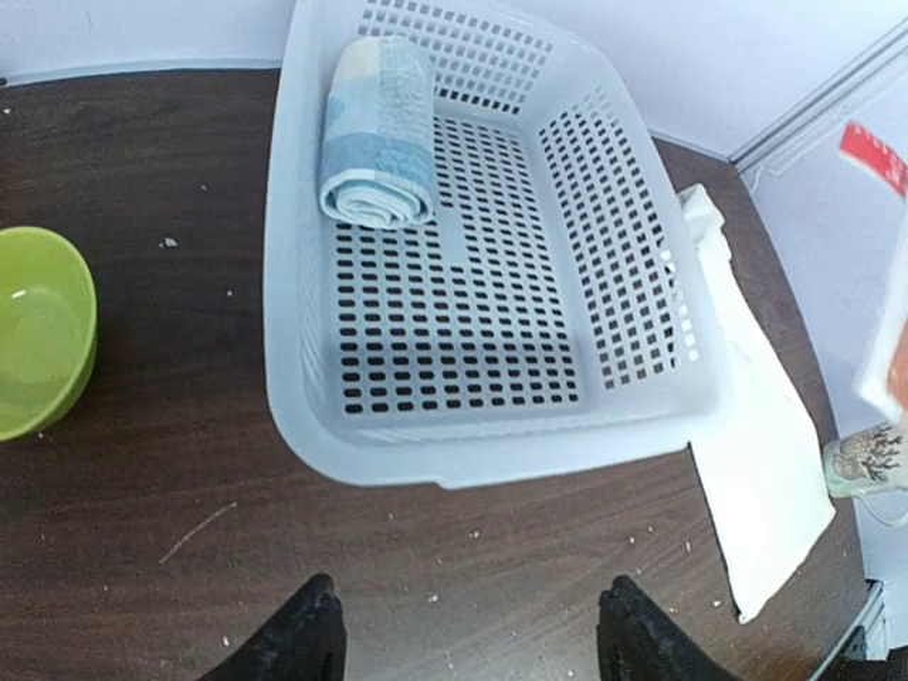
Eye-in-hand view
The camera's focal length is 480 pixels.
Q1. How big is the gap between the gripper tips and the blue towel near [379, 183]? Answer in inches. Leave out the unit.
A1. 9.5

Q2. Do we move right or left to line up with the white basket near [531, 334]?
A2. right

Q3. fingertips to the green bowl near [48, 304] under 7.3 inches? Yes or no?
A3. No

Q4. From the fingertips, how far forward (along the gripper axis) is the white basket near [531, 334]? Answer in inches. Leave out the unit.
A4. 10.0

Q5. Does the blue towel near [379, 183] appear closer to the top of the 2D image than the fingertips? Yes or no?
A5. Yes

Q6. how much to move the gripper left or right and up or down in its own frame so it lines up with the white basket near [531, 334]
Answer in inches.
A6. 1.7 to the right / 1.6 down

